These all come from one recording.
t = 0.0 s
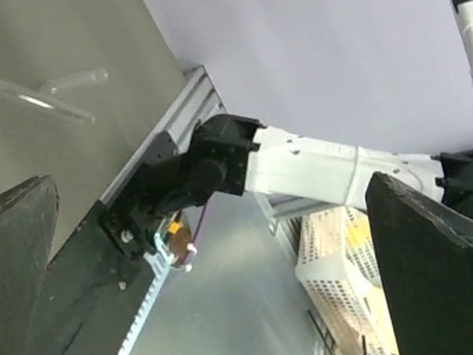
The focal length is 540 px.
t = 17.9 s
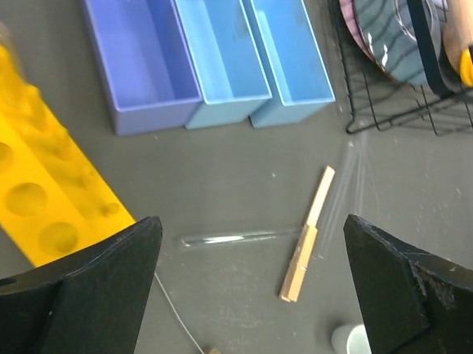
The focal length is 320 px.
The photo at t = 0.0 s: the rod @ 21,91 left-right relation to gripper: left
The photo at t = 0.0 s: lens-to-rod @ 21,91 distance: 519 mm
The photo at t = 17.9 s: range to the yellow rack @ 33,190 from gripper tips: 150 mm
